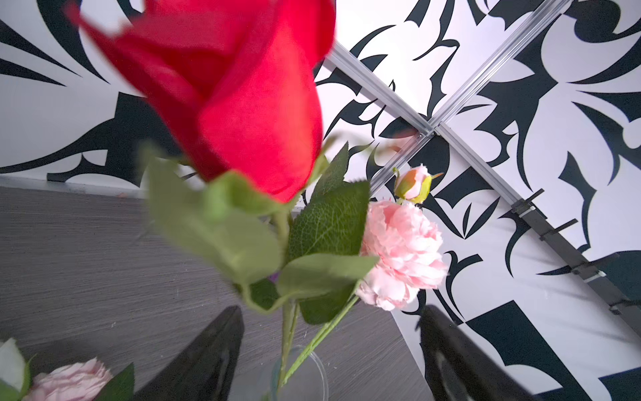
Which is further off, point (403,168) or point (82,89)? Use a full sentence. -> Of the pair point (403,168) and point (82,89), the one farther out is point (403,168).
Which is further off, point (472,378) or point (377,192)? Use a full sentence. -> Of the pair point (472,378) and point (377,192), the one farther out is point (377,192).
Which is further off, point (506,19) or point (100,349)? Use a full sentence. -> Of the pair point (506,19) and point (100,349), the one farther out is point (506,19).
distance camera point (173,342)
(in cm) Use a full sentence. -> Point (173,342) has a depth from the camera of 33.6cm.
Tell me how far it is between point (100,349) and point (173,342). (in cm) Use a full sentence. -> A straight line from point (100,349) to point (173,342) would be 8.0cm long.
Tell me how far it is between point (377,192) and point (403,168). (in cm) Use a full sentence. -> The Euclidean distance from point (377,192) to point (403,168) measures 12.7cm.
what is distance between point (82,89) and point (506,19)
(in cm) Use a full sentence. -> The Euclidean distance from point (82,89) to point (506,19) measures 86.1cm.
